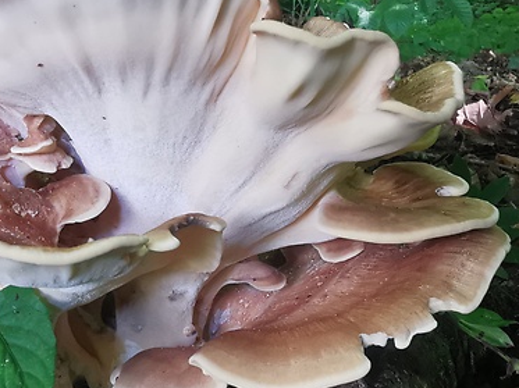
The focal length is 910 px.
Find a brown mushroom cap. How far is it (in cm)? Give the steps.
Location: (342, 312)
Edges: (195, 365), (507, 248)
Span in the image = √((507 − 195)² + (365 − 248)²) = 333 px
Real span ≈ 17.6 cm
Depth = focal length × real span ÷ span in the image = 910 × 17.6 ÷ 333 = 48.1 cm
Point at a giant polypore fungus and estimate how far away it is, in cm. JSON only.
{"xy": [167, 162], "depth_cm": 49.1}
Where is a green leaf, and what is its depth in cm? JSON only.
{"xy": [7, 355], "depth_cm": 45.4}
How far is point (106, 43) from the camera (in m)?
0.42
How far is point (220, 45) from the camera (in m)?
0.43
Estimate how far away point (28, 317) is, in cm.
46.1
